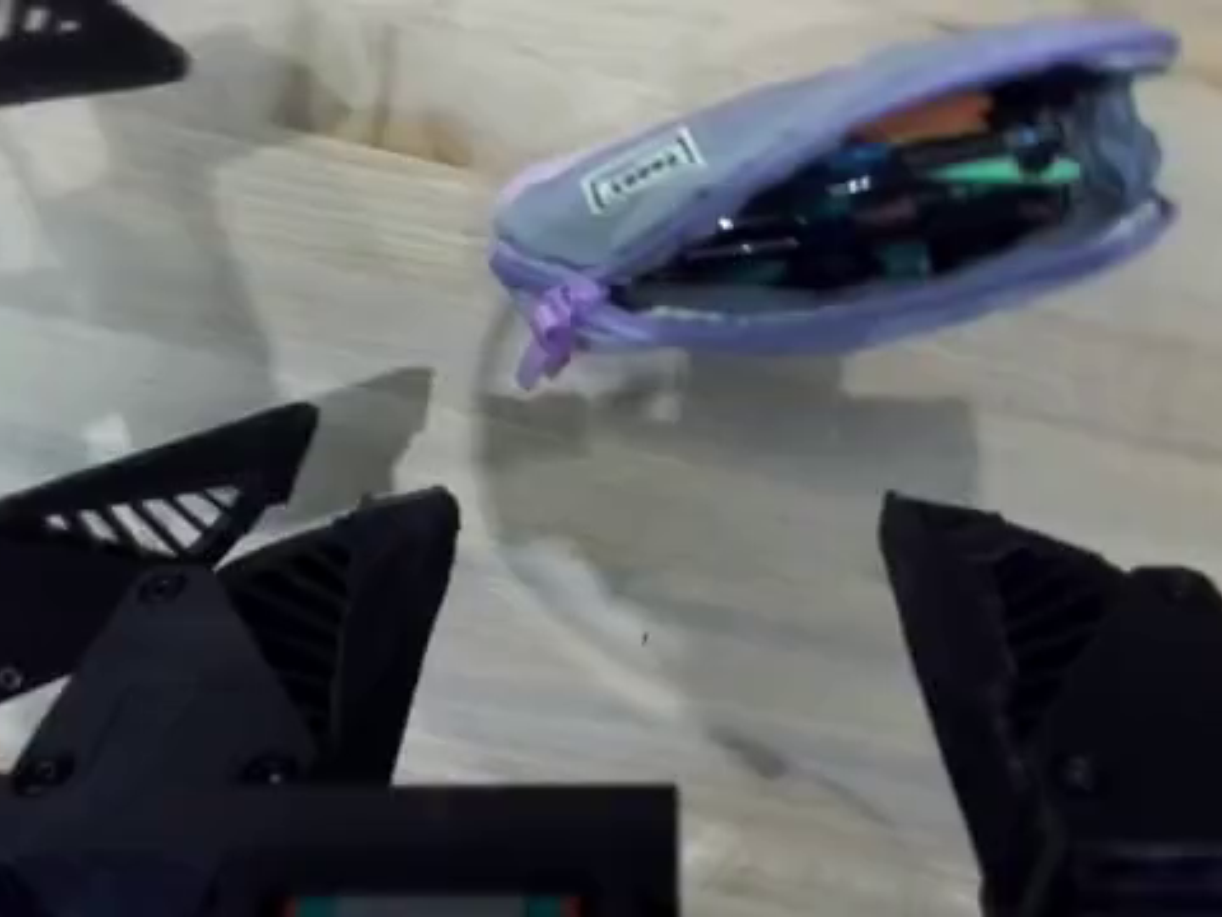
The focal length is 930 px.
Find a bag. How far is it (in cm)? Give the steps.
Pixel: (859, 189)
Endpoints: (503, 283), (1148, 134)
Apparent size = sqrt((1148 - 503)**2 + (283 - 134)**2) = 662 px
True size ~ 21.4 cm
Depth = focal length * true size / apparent size = 930 * 21.4 / 662 = 30.1 cm
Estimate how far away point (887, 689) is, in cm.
38.9
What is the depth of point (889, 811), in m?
0.398
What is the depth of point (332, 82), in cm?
35.1
